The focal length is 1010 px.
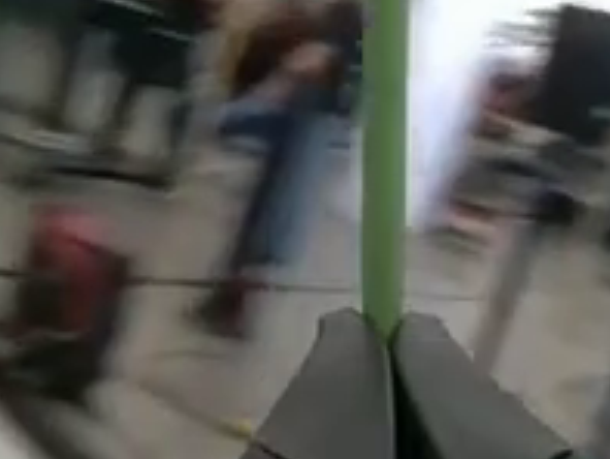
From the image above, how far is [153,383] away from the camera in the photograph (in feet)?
10.381

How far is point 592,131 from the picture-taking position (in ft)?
10.139

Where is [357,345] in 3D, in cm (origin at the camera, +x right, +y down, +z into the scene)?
(0.5, 1.1, 9.6)

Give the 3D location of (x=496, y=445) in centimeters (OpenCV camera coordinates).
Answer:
(1.4, 1.6, 7.5)

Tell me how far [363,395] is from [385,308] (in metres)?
0.029

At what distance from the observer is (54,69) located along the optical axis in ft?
15.288

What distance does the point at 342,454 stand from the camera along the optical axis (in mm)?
73

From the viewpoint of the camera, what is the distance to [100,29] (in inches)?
180.56

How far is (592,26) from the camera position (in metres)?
3.092

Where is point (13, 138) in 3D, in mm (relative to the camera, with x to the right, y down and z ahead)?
(-1378, -433, 4688)

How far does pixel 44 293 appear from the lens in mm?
2975

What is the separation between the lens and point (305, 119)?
372.8cm

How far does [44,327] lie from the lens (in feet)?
9.674
